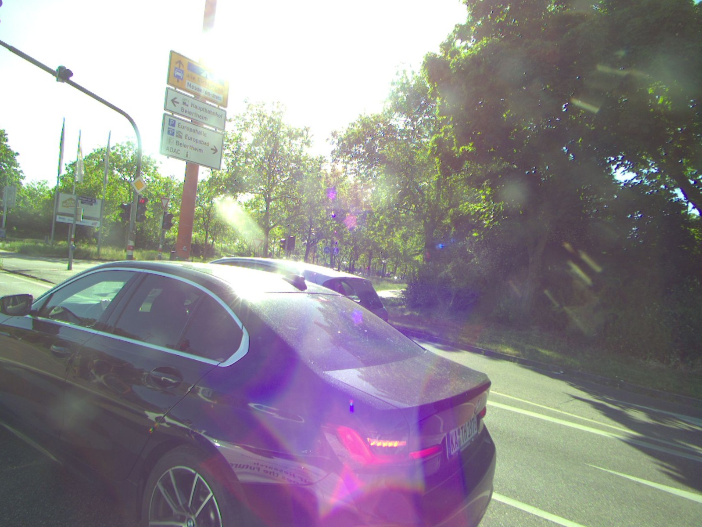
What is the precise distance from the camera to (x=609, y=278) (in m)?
13.3

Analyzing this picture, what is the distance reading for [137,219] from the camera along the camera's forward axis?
13.4 m

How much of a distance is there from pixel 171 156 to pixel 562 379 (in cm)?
1157

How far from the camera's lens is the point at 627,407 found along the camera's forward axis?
24.1 ft

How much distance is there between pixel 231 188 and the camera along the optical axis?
33.5 m

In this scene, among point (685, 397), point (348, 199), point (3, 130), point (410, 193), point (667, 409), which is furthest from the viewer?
point (3, 130)

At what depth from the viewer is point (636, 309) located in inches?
491

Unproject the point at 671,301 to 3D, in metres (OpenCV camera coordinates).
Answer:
(8.59, 1.00, 11.93)

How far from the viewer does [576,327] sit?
40.8 feet

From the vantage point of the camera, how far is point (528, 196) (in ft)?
38.9

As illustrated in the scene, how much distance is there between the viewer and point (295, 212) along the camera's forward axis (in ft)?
107

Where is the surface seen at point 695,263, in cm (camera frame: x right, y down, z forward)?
(1074, 0, 1389)

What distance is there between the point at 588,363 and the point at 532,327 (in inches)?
125

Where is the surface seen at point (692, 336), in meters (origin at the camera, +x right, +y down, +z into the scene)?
(8.43, 1.75, 10.96)

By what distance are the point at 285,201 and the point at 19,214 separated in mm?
48200

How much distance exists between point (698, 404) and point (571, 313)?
15.2ft

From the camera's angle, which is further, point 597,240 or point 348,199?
point 348,199

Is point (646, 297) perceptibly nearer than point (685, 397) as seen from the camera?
No

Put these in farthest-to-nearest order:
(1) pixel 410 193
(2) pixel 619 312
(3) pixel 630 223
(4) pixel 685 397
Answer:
(1) pixel 410 193, (3) pixel 630 223, (2) pixel 619 312, (4) pixel 685 397

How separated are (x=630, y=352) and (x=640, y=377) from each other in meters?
2.27

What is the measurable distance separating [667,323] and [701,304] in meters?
1.07

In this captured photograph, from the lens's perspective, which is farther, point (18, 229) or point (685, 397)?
point (18, 229)

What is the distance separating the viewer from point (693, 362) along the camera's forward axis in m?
10.6
